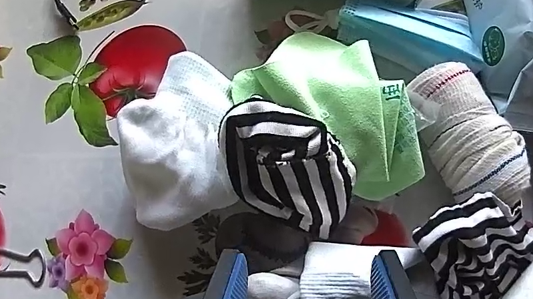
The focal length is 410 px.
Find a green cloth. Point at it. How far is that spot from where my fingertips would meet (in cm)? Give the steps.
Where the fingertips would meet: at (304, 264), depth ≈ 13.1 cm
Green cloth: at (347, 104), depth ≈ 19.4 cm
Forward = object depth - fingertip depth = 19.4 - 13.1 = 6.3 cm
Right of the fingertips ≈ 2.1 cm
Down from the fingertips ≈ -6.0 cm
Distance = sqrt(forward^2 + right^2 + down^2) = sqrt(6.3^2 + 2.1^2 + (-6.0)^2) = 8.9 cm
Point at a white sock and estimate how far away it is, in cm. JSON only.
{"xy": [174, 144], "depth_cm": 18.2}
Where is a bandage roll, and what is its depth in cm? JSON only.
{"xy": [475, 137], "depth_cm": 18.7}
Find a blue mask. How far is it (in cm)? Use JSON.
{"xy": [409, 30], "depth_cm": 21.2}
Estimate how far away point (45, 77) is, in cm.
23.9
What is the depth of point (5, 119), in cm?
22.9
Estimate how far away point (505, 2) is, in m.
0.205
